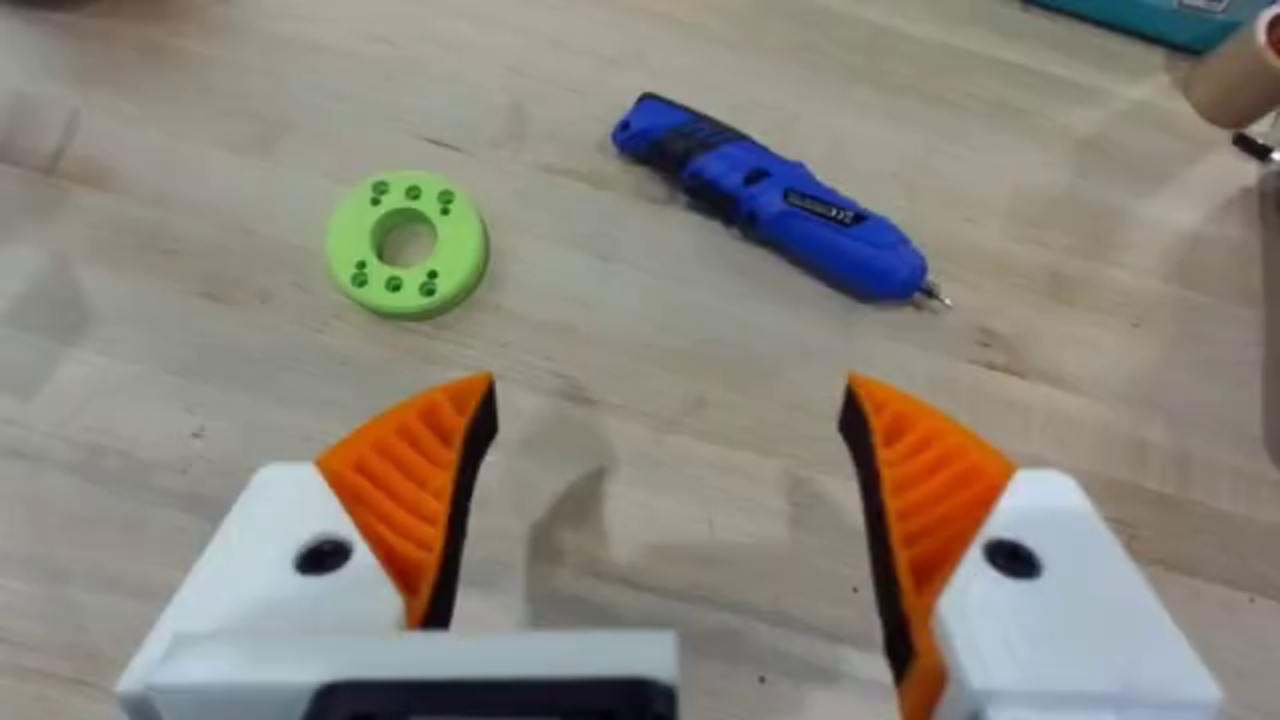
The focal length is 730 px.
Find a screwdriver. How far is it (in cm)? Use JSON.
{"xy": [771, 195], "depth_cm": 43.5}
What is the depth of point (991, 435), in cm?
45.2
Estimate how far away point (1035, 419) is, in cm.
45.7
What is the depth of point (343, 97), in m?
0.47
